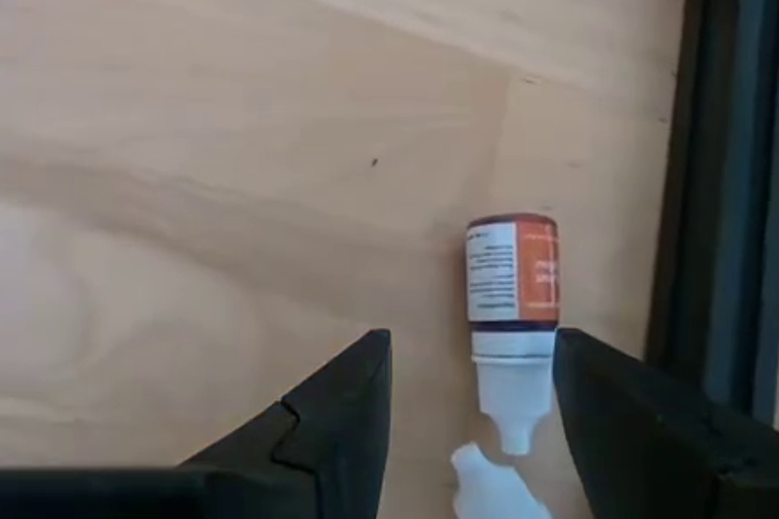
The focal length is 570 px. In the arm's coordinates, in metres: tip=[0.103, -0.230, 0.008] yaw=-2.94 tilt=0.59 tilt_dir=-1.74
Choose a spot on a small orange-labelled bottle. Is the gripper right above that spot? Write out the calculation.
Small orange-labelled bottle: pixel (514, 295)
Going straight down, the gripper lands at: (446, 352)
Error right in the picture ≈ 0.010 m
Error up in the picture ≈ 0.011 m
Picture right, in the arm's axes = (cos(yaw), sin(yaw)) = (cos(-2.94), sin(-2.94)) = (-0.980, -0.200)
Picture up, in the arm's axes = (-sin(yaw), cos(yaw)) = (0.200, -0.980)
Move = error right × picture right + error up × picture up = 0.010 × (-0.980, -0.200) + 0.011 × (0.200, -0.980) = (-0.008, -0.013) m
Target = tip + move = (0.103, -0.230) + (-0.008, -0.013) = (0.095, -0.243) m
Length of the move = √((-0.008)² + (-0.013)²) = 0.015 m
Lined up (within 0.02 m)? 0.015 < 0.02, so yes
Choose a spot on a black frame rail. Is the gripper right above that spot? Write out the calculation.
Black frame rail: pixel (732, 198)
Going straight down, the gripper lands at: (446, 352)
Error right in the picture ≈ 0.065 m
Error up in the picture ≈ 0.035 m
Picture right, in the arm's axes = (cos(yaw), sin(yaw)) = (cos(-2.94), sin(-2.94)) = (-0.980, -0.200)
Picture up, in the arm's axes = (-sin(yaw), cos(yaw)) = (0.200, -0.980)
Move = error right × picture right + error up × picture up = 0.065 × (-0.980, -0.200) + 0.035 × (0.200, -0.980) = (-0.057, -0.047) m
Target = tip + move = (0.103, -0.230) + (-0.057, -0.047) = (0.046, -0.277) m
Length of the move = √((-0.057)² + (-0.047)²) = 0.074 m
Lined up (within 0.02 m)? 0.074 ≥ 0.02, so no
